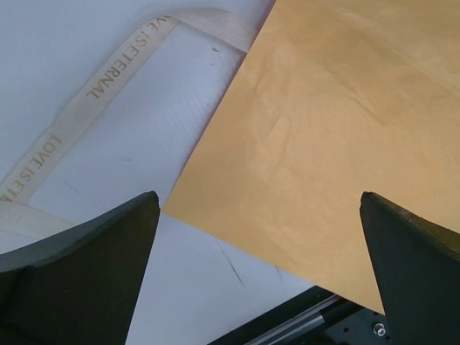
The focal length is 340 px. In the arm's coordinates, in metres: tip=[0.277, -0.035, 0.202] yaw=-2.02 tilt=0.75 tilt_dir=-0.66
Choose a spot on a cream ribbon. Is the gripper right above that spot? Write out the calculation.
Cream ribbon: pixel (3, 211)
Spot straight below the gripper: (226, 149)
Offset right in the image ≈ -0.198 m
Offset up in the image ≈ -0.050 m
Image right, in the arm's axes = (cos(yaw), sin(yaw)) = (cos(-2.02), sin(-2.02)) = (-0.434, -0.901)
Image up, in the arm's axes = (-sin(yaw), cos(yaw)) = (0.901, -0.434)
Move = offset right * image right + offset up * image up = -0.198 * (-0.434, -0.901) + (-0.050) * (0.901, -0.434) = (0.041, 0.200) m
New position = tip + move = (0.277, -0.035) + (0.041, 0.200) = (0.318, 0.165) m
Length of the move = sqrt(0.041^2 + 0.200^2) = 0.204 m
Lined up (within 0.02 m)? 0.204 >= 0.02, so no
